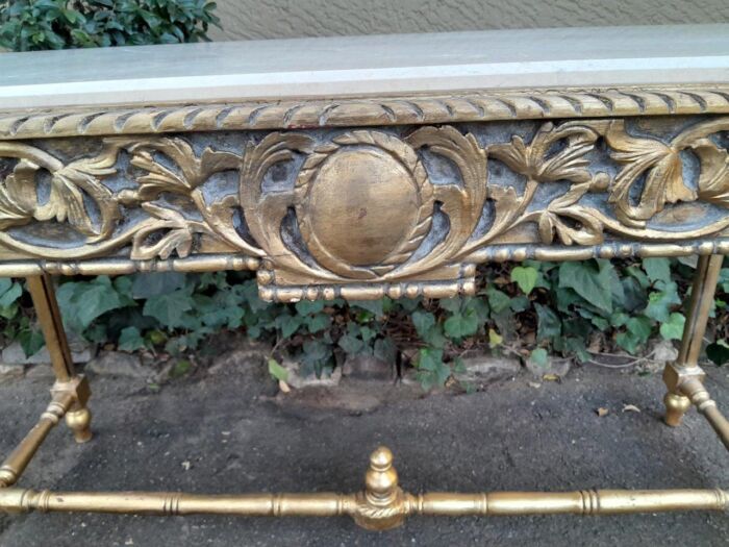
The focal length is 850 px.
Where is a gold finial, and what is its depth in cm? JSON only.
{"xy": [380, 495], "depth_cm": 112.5}
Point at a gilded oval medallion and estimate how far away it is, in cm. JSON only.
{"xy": [362, 204], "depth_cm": 93.9}
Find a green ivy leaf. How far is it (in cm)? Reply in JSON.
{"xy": [86, 301], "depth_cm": 145.8}
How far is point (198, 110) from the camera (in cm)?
90.6
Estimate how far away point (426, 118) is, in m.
0.897
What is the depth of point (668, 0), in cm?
159.5
